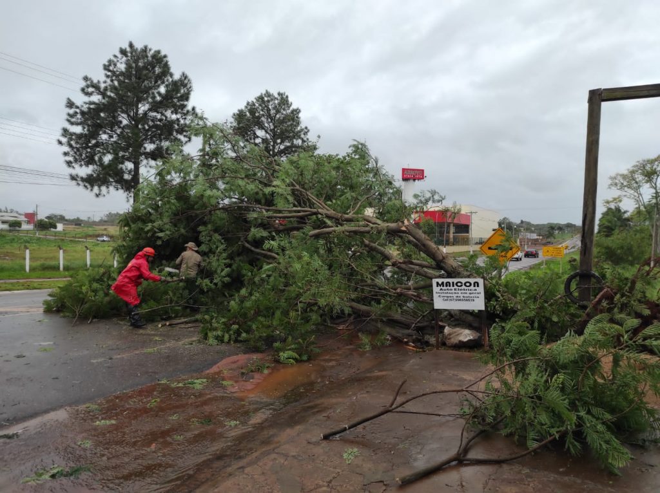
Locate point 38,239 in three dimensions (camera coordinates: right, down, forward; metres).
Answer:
(-28.03, -0.65, 42.62)

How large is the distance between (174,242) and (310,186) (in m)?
3.06

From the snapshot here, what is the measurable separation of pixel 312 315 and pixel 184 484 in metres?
4.20

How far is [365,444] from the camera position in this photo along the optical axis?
3.40 metres

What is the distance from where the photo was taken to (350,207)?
8641 millimetres

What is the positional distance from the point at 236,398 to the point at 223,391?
267 mm

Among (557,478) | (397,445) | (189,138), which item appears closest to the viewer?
(557,478)

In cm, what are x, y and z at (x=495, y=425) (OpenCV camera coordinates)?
(131, 142, 351)

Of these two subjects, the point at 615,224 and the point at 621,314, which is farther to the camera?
the point at 615,224

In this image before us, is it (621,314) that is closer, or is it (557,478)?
(557,478)

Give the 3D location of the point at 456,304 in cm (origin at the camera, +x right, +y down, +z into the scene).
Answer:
(181, 83, 636)

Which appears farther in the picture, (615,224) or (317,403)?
(615,224)

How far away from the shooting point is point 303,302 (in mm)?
7020

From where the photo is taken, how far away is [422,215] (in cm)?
841

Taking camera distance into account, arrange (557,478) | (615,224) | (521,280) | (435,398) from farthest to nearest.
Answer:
(615,224) → (521,280) → (435,398) → (557,478)

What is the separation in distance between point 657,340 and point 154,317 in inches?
300

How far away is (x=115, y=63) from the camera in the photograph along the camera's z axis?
22.4 metres

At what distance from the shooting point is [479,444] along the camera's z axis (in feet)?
10.9

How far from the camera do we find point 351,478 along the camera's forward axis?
9.51 ft

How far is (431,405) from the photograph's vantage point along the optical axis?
4188 mm

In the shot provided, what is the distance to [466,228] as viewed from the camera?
2638 inches

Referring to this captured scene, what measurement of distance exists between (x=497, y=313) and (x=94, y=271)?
7.58m

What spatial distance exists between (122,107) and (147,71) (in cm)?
238
